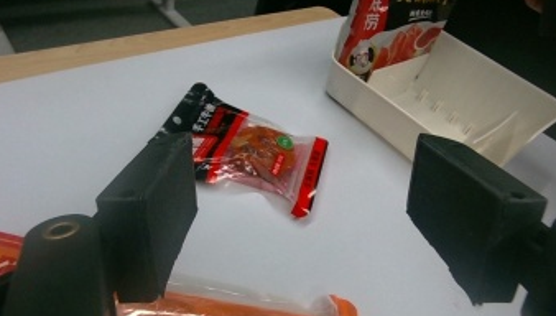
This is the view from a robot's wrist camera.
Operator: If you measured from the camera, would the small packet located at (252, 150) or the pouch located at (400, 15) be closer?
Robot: The small packet
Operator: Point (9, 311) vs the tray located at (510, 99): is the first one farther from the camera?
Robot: No
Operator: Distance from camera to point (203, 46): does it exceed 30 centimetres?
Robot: Yes
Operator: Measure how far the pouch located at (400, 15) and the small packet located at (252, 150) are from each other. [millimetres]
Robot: 235 millimetres
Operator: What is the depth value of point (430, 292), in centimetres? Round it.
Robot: 29 centimetres
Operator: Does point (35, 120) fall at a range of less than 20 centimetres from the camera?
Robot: No
